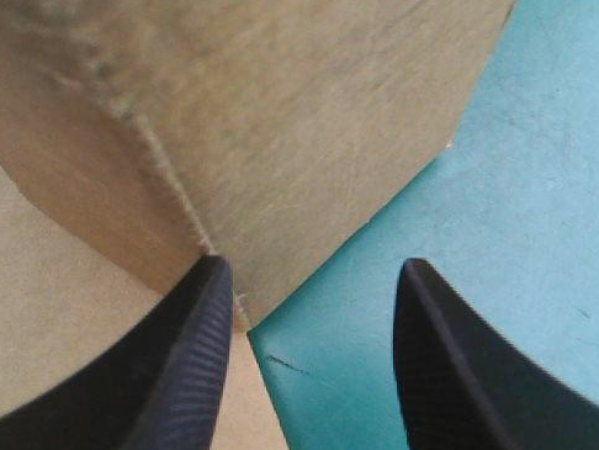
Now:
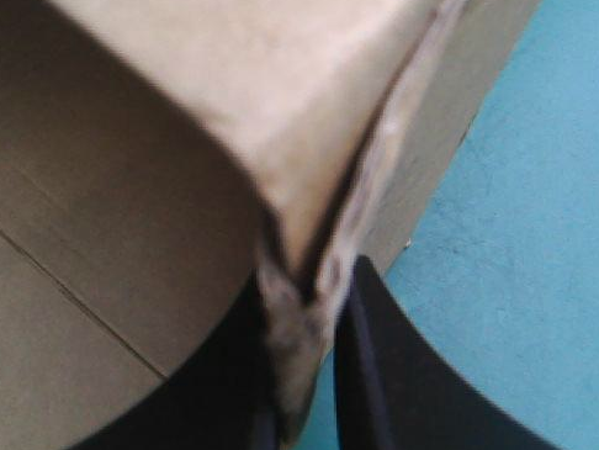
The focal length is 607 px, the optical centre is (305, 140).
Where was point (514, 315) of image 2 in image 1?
[564, 186]
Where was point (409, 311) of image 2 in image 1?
[459, 174]
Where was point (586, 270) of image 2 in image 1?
out of view
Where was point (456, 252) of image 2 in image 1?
[512, 123]
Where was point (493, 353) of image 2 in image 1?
[538, 219]
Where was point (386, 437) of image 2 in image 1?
on the gripper
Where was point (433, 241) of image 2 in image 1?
[490, 111]
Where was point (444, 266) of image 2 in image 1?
[498, 136]
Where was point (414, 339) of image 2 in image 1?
on the gripper
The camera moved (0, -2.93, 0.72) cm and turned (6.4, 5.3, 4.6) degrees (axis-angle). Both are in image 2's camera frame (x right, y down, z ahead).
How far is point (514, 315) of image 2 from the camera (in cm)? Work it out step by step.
Match in image 1: (564, 186)
Lens distortion: small
With the camera's turn undone = (564, 186) rotated by (-6.4, -5.3, -4.6) degrees = (508, 234)
Disparity in y = 234 - 315 = -81 px
Pixels from centre = 234 - 140 = 94 px
Depth = (focal length × move down - pixels from centre × move ahead) / disparity = (607 × (-2.93) - 94 × 0.72) / (-81) = (-1778.51 - 67.68) / (-81) = -1846.19 / (-81) = 22.8 cm
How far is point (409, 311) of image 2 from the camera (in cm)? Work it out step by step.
Match in image 1: (459, 174)
Lens distortion: small
With the camera's turn undone = (459, 174) rotated by (-6.4, -5.3, -4.6) degrees = (407, 231)
Disparity in y = 231 - 311 = -80 px
Pixels from centre = 231 - 140 = 91 px
Depth = (focal length × move down - pixels from centre × move ahead) / disparity = (607 × (-2.93) - 91 × 0.72) / (-80) = (-1778.51 - 65.52) / (-80) = -1844.03 / (-80) = 23.1 cm
